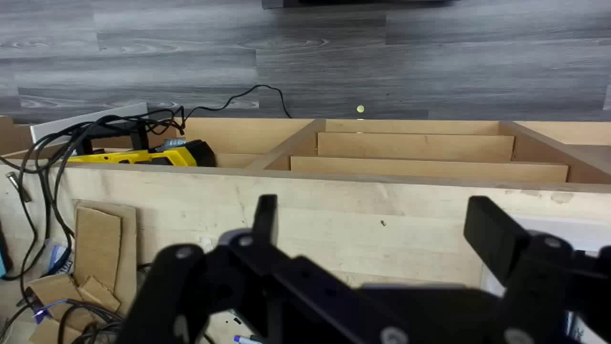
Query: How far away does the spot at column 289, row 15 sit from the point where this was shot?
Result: Approx. 134.1 centimeters
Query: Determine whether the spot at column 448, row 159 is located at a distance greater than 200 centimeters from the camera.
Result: No
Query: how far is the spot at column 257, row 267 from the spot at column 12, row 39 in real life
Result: Approx. 217.5 centimeters
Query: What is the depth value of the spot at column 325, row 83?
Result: Approx. 137.8 centimeters
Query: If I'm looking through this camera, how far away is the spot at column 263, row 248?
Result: Approx. 11.2 centimeters
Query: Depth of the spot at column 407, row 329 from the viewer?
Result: Approx. 7.2 centimeters
